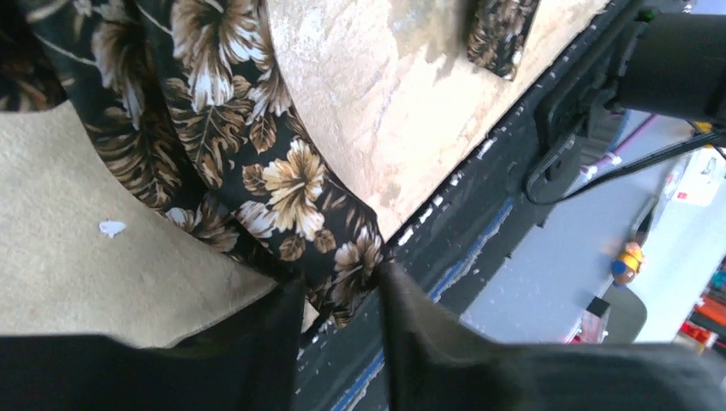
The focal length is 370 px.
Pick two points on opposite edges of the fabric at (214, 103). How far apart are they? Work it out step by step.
True span ≈ 5.6 cm
Opposite edges: (147, 205), (267, 24)
Span in pixels = √((267 − 147)² + (205 − 24)²) = 217 px
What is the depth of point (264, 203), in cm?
10.4
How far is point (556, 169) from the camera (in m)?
0.261
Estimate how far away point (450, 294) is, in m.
0.241
